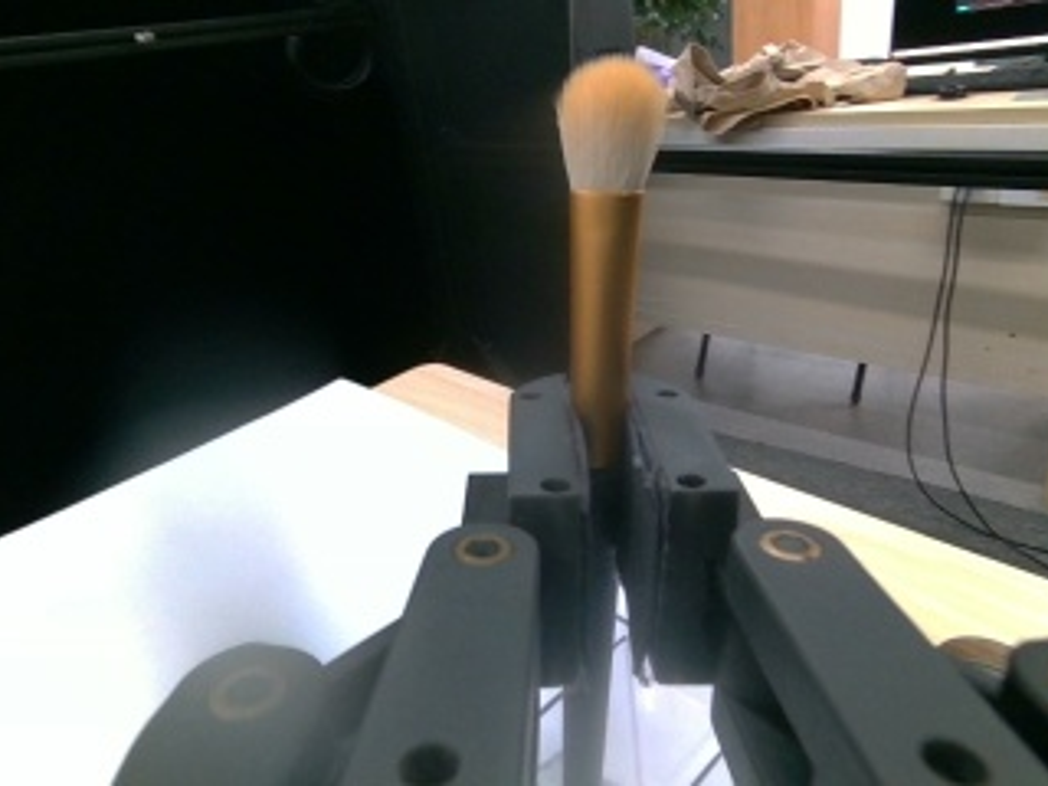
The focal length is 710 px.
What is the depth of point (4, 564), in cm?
48.0
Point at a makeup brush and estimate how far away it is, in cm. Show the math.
Pixel: (607, 247)
Edges: (573, 404), (618, 56)
Span in the image = sqrt((618 - 573)^2 + (404 - 56)^2) = 351 px
True span: about 4.3 cm
Depth = focal length * true span / span in the image = 710 * 4.3 / 351 = 8.7 cm
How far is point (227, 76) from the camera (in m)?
1.302
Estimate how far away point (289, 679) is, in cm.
5.5
